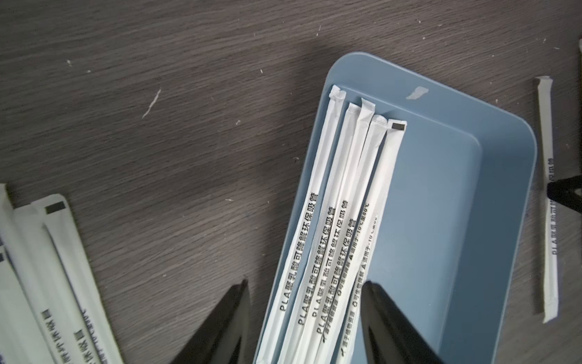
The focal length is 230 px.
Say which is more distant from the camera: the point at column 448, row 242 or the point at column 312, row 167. The point at column 448, row 242
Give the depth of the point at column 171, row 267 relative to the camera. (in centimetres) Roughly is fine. 18 cm
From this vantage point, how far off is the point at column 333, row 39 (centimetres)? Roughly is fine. 19 cm
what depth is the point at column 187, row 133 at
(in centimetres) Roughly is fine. 17 cm
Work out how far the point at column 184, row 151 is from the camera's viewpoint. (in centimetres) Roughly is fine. 17 cm
